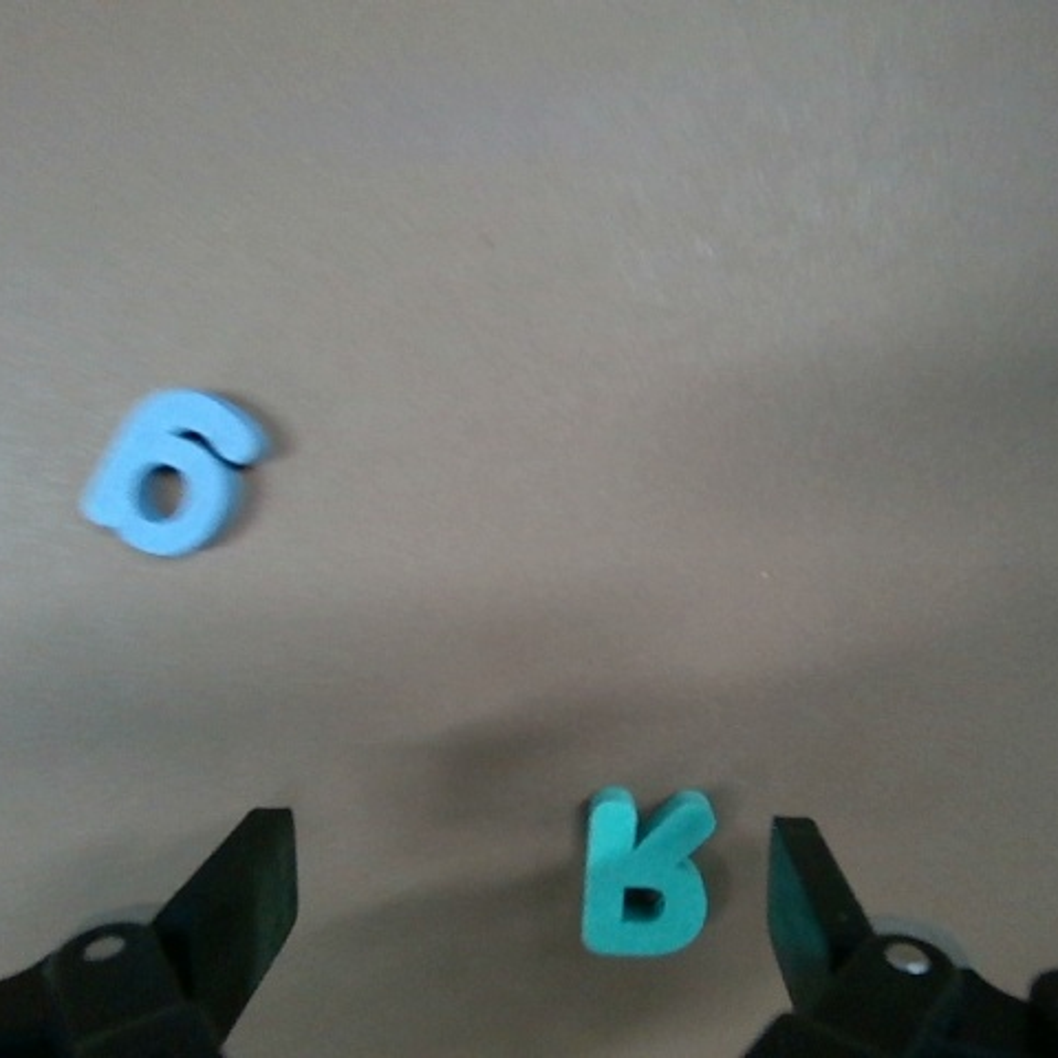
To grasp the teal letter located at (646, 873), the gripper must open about 1 inch.
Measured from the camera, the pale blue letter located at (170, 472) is 7 inches away.
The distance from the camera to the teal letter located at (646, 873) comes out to 7 inches.
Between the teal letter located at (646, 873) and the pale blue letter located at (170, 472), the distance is 5 inches.
